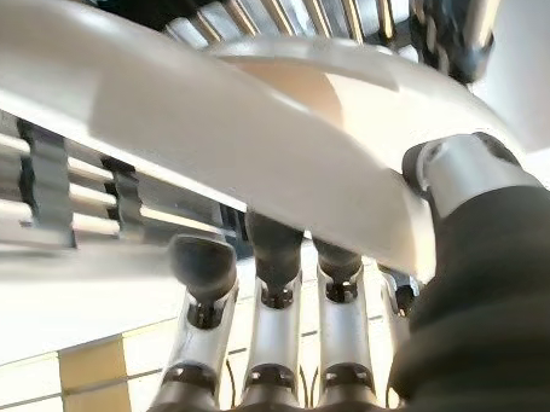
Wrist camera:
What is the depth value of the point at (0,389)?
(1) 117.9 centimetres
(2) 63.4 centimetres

2

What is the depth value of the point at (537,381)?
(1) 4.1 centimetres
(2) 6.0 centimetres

1

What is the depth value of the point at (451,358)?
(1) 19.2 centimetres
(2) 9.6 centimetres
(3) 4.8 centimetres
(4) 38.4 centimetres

3

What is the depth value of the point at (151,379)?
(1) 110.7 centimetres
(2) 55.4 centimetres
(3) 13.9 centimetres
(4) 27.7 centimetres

2

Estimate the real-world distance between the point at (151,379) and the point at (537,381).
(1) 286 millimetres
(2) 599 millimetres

2

